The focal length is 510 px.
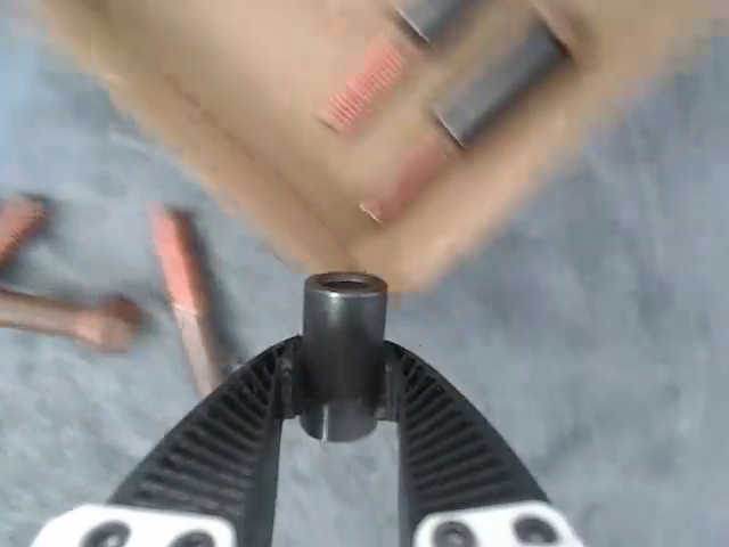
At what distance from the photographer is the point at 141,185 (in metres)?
0.145

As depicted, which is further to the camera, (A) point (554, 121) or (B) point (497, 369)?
(B) point (497, 369)

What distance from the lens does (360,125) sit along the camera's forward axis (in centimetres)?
15.0

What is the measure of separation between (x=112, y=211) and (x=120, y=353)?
43 millimetres

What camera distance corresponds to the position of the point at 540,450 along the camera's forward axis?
0.171m

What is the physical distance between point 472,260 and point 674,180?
2.70 inches

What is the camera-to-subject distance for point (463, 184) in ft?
0.460

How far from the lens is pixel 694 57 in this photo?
0.151 meters

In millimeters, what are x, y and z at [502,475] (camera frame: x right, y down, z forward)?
(21, 34, 86)

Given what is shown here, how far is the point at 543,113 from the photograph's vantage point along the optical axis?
0.455 feet

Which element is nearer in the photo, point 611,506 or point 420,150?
point 420,150

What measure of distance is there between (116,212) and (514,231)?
0.380 ft

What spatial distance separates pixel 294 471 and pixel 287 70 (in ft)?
0.403

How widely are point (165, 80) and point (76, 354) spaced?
84 mm

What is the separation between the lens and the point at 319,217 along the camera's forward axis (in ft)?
0.502

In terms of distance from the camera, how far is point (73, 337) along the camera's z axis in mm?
148

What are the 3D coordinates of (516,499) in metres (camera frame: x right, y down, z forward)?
(0.022, 0.036, 0.082)

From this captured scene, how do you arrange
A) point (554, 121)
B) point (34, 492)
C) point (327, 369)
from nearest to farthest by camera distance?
point (327, 369) → point (554, 121) → point (34, 492)

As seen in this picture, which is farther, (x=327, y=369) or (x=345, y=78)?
(x=345, y=78)

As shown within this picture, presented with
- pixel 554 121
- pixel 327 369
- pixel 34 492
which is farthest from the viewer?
pixel 34 492

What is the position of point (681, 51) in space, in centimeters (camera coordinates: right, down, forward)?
(9.0, -6.5, 15.0)

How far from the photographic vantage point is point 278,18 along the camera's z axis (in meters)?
0.143

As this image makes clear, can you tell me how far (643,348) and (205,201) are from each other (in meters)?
0.143
